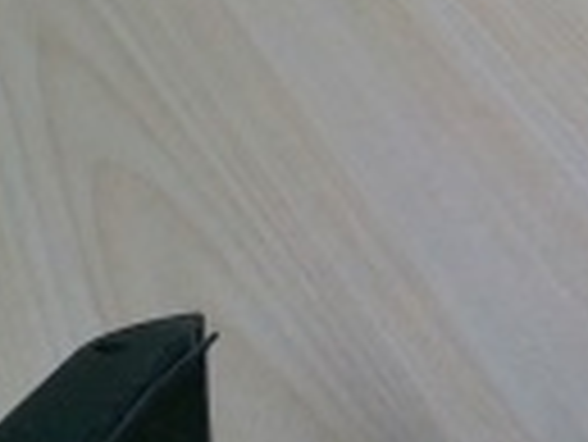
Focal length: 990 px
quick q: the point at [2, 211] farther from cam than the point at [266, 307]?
Yep
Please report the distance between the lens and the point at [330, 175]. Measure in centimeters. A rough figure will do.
19
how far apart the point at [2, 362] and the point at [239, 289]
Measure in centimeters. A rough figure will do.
4
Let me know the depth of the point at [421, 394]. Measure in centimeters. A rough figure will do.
16
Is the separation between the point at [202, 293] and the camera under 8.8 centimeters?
Nope
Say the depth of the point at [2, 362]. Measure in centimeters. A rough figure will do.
18
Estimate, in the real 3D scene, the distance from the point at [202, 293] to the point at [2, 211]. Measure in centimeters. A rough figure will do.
5
